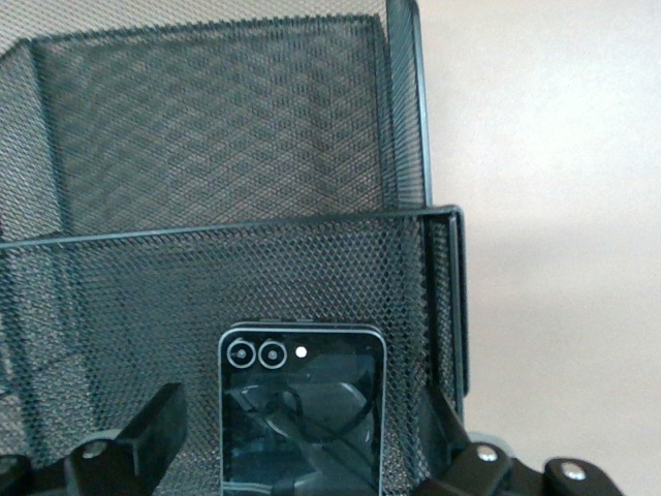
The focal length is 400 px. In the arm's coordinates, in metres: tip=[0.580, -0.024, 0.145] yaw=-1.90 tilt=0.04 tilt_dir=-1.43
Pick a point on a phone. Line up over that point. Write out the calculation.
Phone: at (304, 384)
Spot straight below the gripper: (307, 387)
Gap right in the image ≈ -0.001 m
Gap up in the image ≈ 0.002 m
Image right, in the arm's axes = (cos(yaw), sin(yaw)) = (cos(-1.90), sin(-1.90)) = (-0.323, -0.946)
Image up, in the arm's axes = (-sin(yaw), cos(yaw)) = (0.946, -0.323)
Move = gap right × image right + gap up × image up = -0.001 × (-0.323, -0.946) + 0.002 × (0.946, -0.323) = (0.002, 0.000) m
Goal = tip + move = (0.580, -0.024) + (0.002, 0.000) = (0.582, -0.024) m
Distance to move = √(0.002² + 0.000²) = 0.002 m
Lined up already (within 0.02 m)? 0.002 < 0.02, so yes
